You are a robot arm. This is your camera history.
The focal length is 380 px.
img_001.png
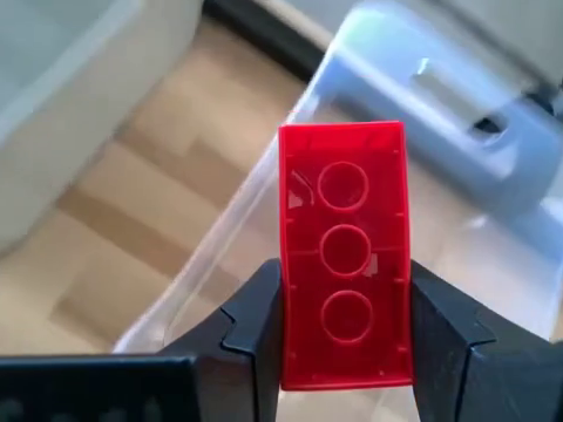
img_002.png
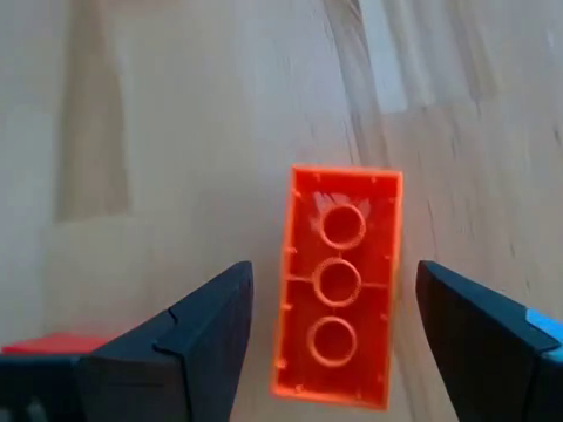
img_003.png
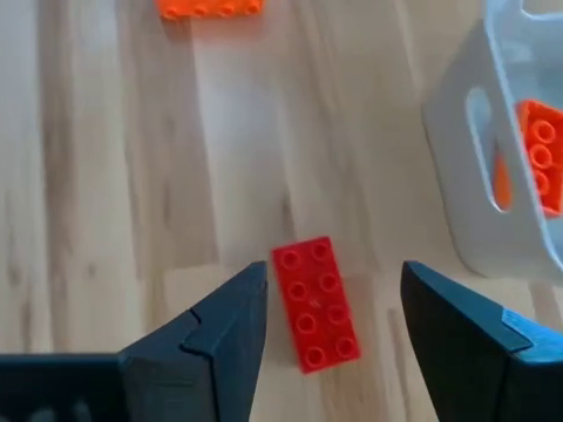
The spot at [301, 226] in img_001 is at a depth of 9.3 cm.
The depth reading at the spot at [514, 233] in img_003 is 15.9 cm.
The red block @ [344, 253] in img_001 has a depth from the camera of 9.2 cm.
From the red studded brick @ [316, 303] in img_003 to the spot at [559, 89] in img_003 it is 21.6 cm.
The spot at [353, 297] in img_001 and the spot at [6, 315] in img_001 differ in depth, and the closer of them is the spot at [353, 297] in img_001.
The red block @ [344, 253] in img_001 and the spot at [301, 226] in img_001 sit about 1.2 cm from each other.
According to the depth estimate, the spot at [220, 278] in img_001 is 20.2 cm from the camera.
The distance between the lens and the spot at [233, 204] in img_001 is 21.2 cm.
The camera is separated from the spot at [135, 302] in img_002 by 13.2 cm.
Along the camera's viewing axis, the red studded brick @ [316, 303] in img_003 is 19.1 cm out.
